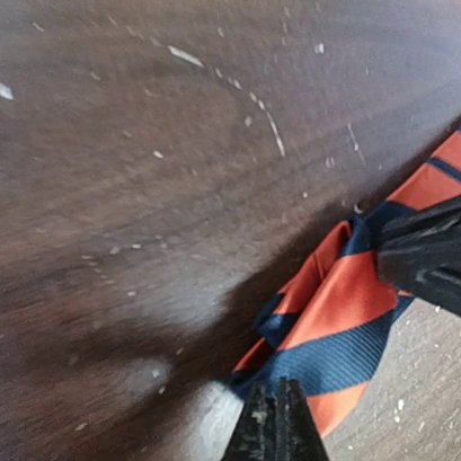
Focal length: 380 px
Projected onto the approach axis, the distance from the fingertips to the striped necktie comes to 19 mm.
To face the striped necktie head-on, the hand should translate 14 mm right and 8 mm up.
